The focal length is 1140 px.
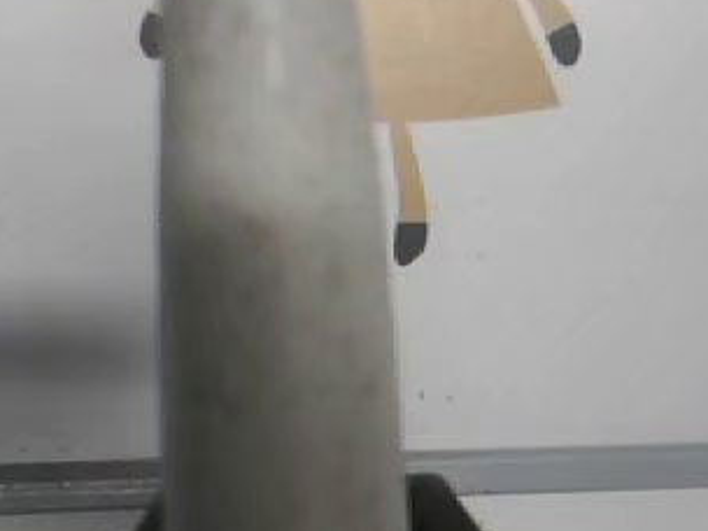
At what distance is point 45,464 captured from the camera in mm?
176

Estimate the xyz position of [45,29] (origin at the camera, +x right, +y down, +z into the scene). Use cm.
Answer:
(-4.5, -3.4, 16.7)

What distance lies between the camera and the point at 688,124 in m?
0.183

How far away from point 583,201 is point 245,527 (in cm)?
11.5

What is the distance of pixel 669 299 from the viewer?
0.187 m

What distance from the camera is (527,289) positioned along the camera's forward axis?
7.23 inches

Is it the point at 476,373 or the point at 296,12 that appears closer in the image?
the point at 296,12

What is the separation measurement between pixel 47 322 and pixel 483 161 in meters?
0.072

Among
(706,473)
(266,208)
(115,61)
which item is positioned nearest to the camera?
(266,208)

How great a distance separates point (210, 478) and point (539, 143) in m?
0.112

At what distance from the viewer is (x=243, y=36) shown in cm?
7.8

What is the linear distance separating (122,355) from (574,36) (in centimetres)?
8.5

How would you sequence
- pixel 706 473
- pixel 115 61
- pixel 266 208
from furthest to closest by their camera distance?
pixel 706 473 > pixel 115 61 > pixel 266 208

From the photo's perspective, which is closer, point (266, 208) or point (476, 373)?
point (266, 208)

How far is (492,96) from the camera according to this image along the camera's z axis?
17.8 centimetres

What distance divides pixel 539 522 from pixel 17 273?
96 millimetres

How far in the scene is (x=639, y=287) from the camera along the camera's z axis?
18.6 centimetres

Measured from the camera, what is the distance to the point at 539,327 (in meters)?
0.185

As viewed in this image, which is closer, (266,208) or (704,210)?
(266,208)

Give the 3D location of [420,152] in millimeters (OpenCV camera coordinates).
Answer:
(10, -17, 178)

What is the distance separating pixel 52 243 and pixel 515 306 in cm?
7.3

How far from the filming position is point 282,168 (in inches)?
3.07

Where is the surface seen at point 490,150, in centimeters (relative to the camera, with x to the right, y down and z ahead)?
(2.1, -1.8, 17.9)
